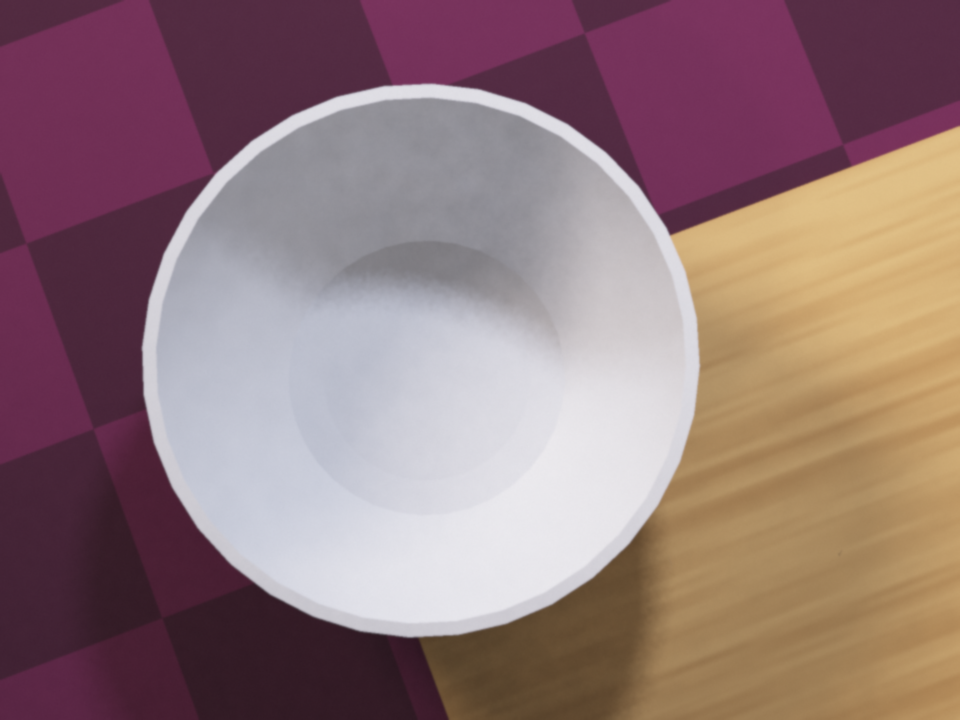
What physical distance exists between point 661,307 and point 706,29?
0.082m

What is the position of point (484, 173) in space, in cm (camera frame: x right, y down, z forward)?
(0.1, -4.4, 57.8)

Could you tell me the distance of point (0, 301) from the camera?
59.7 centimetres

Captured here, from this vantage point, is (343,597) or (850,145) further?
(850,145)

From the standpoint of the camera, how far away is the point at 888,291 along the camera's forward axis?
59.3cm

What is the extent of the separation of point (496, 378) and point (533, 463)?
2.2 cm

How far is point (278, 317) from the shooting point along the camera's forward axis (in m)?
0.586

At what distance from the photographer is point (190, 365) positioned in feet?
1.855

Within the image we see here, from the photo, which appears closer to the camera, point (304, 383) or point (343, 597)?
point (343, 597)

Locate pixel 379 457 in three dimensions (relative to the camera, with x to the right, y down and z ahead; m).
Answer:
(-0.024, 0.023, 0.586)

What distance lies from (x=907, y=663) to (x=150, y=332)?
19.3 cm

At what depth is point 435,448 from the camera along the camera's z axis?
0.586m

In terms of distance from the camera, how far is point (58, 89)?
603 mm

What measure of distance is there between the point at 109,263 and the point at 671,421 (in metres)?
0.145

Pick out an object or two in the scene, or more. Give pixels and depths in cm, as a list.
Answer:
- bowl (420,360): 58.9 cm

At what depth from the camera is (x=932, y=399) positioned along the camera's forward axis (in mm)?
590

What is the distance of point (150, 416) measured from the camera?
0.549 metres
